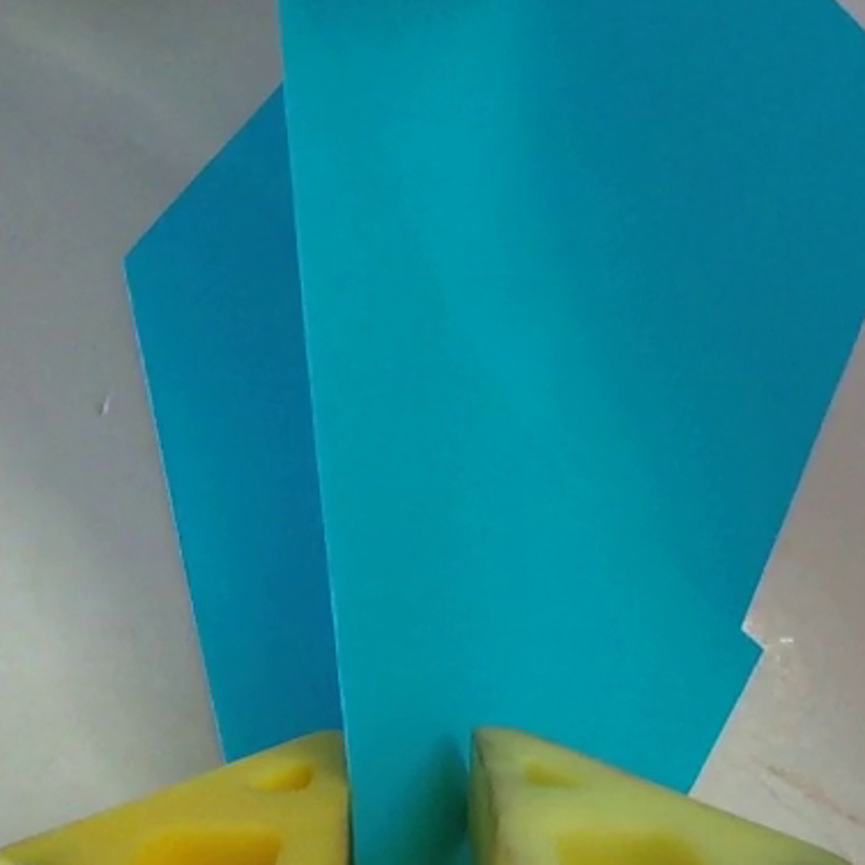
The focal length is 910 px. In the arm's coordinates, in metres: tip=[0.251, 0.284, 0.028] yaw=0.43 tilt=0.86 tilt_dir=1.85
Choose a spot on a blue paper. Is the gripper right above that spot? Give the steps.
Blue paper: at (215, 270)
Going straight down, the gripper lands at: (420, 776)
Gap right in the picture ≈ -0.027 m
Gap up in the picture ≈ 0.066 m
Picture right, in the arm's axes = (cos(yaw), sin(yaw)) = (cos(0.43), sin(0.43)) = (0.909, 0.417)
Picture up, in the arm's axes = (-sin(yaw), cos(yaw)) = (-0.417, 0.909)
Move = gap right · picture right + gap up · picture up = -0.027 · (0.909, 0.417) + 0.066 · (-0.417, 0.909) = (-0.052, 0.049) m
Goal = tip + move = (0.251, 0.284) + (-0.052, 0.049) = (0.199, 0.333) m
Length of the move = √((-0.052)² + 0.049²) = 0.071 m
Lined up (within 0.02 m)? 0.071 ≥ 0.02, so no
